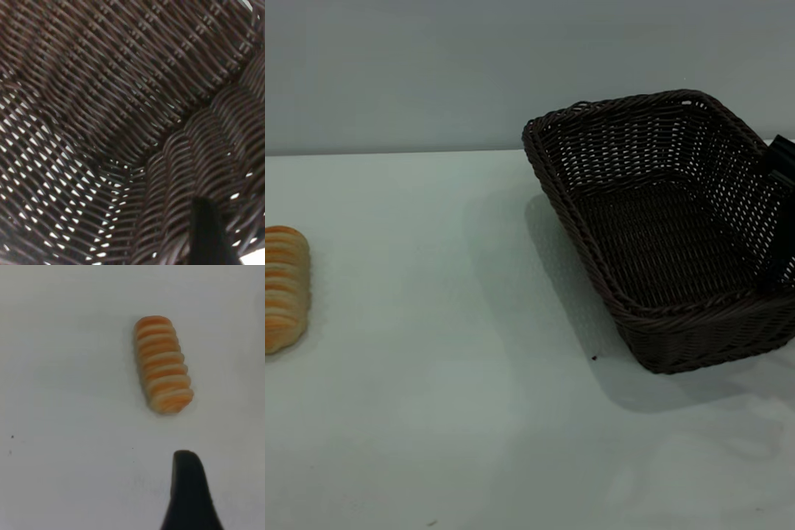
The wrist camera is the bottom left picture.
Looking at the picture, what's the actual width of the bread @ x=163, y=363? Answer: 0.069 metres
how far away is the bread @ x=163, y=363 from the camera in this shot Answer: 0.525 metres
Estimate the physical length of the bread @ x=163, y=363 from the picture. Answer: 0.146 metres
